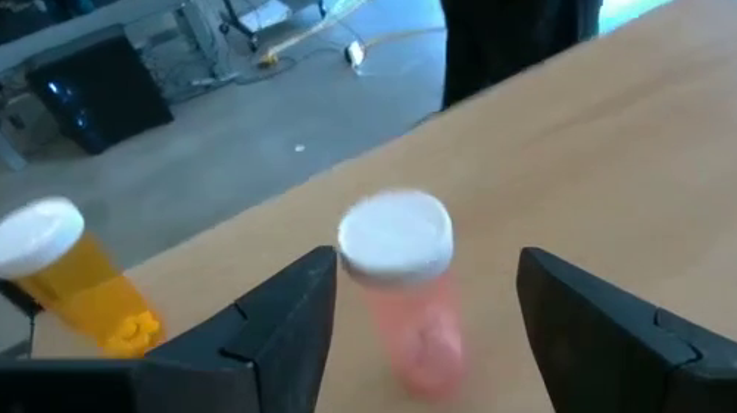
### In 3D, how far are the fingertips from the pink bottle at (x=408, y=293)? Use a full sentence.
The distance separating the pink bottle at (x=408, y=293) from the fingertips is 0.7 centimeters.

